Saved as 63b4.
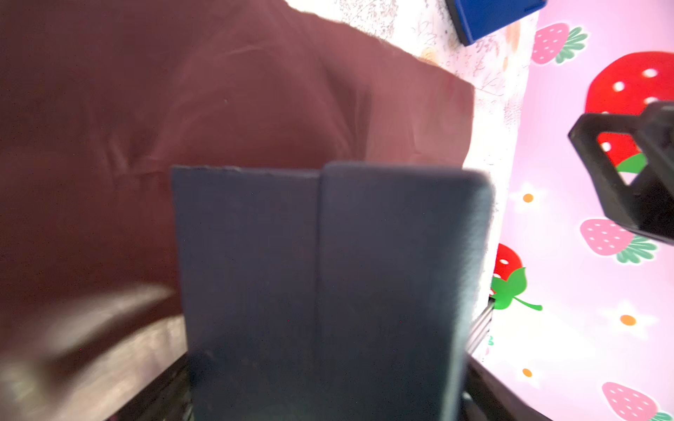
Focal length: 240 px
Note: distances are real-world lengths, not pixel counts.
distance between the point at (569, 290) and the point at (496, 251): 149mm
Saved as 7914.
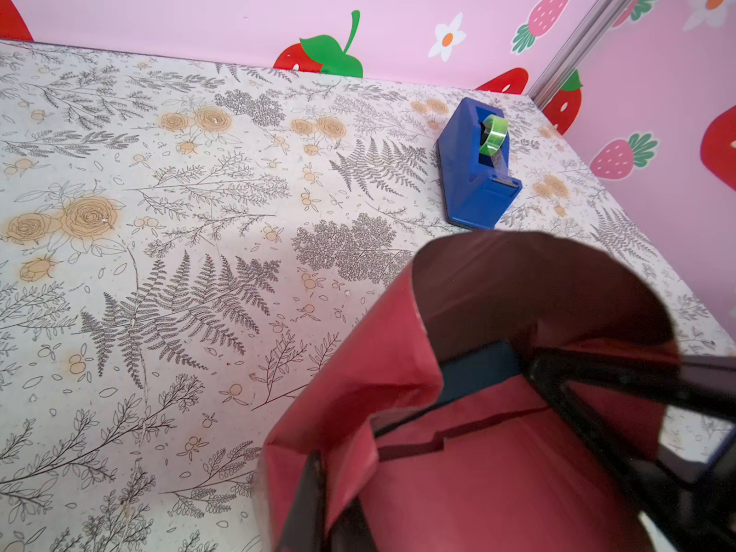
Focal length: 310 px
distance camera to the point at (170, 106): 332mm
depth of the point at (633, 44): 605mm
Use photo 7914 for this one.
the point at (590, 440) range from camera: 136mm
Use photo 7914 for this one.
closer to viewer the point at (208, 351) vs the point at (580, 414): The point at (580, 414)
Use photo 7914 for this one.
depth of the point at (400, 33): 513mm
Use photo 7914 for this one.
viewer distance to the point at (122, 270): 227mm
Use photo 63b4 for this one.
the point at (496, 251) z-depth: 518mm
